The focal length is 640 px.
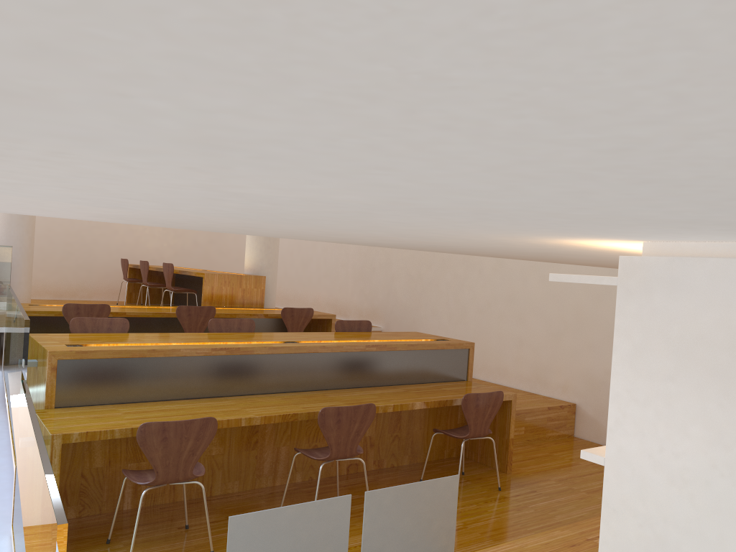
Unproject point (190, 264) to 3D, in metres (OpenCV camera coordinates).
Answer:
(-3.01, -0.20, 10.82)

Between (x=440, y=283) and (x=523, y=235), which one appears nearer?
(x=523, y=235)

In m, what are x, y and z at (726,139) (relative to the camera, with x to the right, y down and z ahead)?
(0.19, -0.07, 0.34)

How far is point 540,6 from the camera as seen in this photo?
0.62ft

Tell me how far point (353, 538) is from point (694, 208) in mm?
3223

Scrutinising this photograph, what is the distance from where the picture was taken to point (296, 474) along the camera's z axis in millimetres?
4287

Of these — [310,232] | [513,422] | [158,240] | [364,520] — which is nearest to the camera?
[310,232]

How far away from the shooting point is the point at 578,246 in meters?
1.45

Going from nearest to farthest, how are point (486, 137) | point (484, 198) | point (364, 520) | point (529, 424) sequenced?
1. point (486, 137)
2. point (484, 198)
3. point (364, 520)
4. point (529, 424)

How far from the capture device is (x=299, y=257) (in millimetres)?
10590

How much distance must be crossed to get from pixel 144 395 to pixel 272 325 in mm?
3917

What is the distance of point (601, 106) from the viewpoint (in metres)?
0.29

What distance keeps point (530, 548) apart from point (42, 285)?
8.86m

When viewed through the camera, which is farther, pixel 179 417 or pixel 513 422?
pixel 513 422

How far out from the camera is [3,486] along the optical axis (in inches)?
154

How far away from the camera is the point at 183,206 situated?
3.40 feet

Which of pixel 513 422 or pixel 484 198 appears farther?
pixel 513 422

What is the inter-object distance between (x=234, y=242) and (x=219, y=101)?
11.2m

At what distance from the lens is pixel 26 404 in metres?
2.85

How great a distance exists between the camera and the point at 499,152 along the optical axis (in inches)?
16.2

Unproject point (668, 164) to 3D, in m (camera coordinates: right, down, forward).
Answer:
(0.20, -0.07, 0.42)

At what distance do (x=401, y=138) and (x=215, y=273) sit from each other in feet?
23.5

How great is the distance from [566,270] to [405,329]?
8.44 ft
